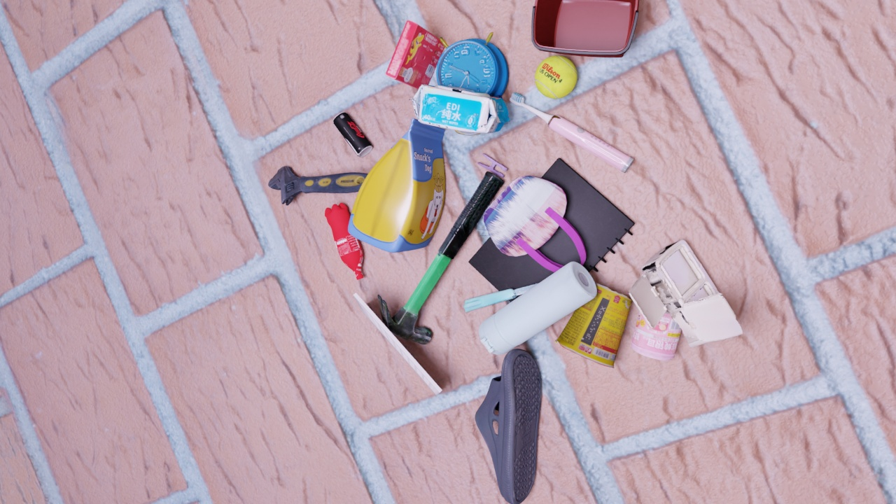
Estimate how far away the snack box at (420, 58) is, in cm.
103.4
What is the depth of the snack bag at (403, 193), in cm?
104.7
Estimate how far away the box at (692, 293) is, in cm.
91.0
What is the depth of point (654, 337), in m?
0.956
